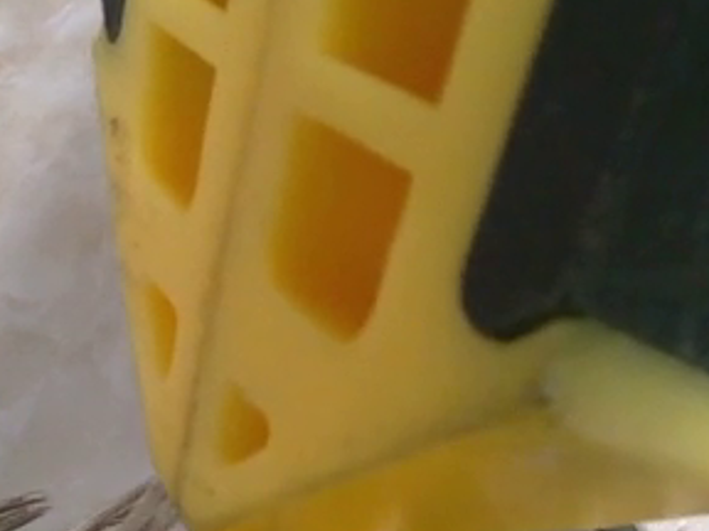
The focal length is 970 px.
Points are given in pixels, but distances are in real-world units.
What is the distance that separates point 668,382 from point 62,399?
0.705 ft

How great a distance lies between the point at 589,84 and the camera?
38 millimetres

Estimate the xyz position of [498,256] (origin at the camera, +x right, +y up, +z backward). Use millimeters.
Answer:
(6, 0, -41)

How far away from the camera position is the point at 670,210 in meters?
0.04

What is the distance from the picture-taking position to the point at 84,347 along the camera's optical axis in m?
0.24

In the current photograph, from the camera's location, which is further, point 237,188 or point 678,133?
point 237,188

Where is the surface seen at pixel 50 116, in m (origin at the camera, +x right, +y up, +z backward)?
(-0.095, 0.046, -0.297)

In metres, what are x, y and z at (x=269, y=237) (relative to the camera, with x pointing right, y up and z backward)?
(-0.005, 0.002, -0.055)

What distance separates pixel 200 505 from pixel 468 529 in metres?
0.02

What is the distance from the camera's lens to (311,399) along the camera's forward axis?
5.2 cm

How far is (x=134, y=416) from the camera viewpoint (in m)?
0.23

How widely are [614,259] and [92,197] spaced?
0.25m

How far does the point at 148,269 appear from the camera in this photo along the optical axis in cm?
7.1

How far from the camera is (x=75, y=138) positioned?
0.954ft

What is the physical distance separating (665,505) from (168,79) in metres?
0.04

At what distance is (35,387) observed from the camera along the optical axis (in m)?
0.24

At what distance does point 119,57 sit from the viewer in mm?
74

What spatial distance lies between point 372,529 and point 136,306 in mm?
28
